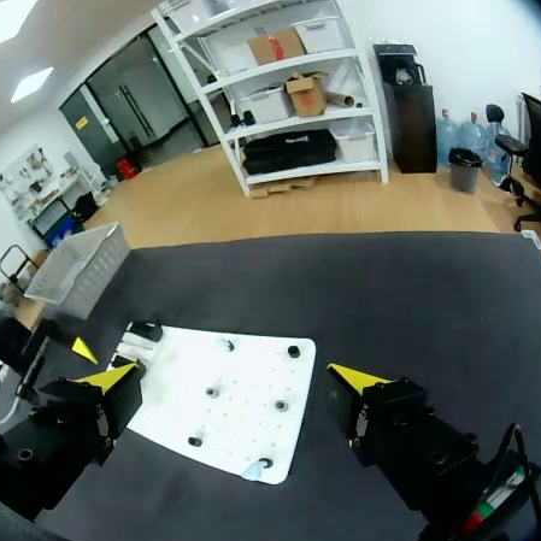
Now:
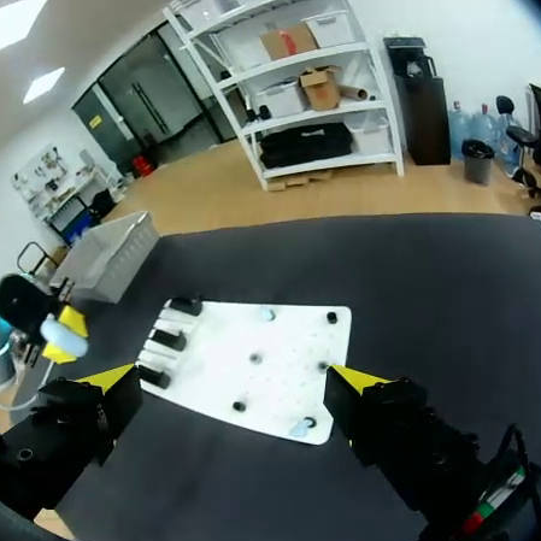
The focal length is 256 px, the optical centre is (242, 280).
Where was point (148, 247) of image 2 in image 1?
[118, 262]
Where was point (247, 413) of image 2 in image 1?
[203, 448]
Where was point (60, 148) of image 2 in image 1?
[46, 149]
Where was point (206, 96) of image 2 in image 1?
[192, 100]
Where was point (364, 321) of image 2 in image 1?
[330, 356]
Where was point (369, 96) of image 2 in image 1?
[355, 103]
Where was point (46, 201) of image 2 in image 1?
[30, 203]
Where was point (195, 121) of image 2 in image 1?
[181, 124]
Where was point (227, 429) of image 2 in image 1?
[184, 462]
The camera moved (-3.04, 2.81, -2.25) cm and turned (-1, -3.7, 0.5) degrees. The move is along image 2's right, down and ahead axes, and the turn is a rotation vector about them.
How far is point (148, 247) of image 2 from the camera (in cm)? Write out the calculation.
Match in image 1: (118, 262)
Lens distortion: too large to triangulate
Estimated depth: about 59.6 cm
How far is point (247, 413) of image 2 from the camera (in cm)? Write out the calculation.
Match in image 1: (203, 448)
Lens distortion: too large to triangulate
Estimated depth: about 25.3 cm
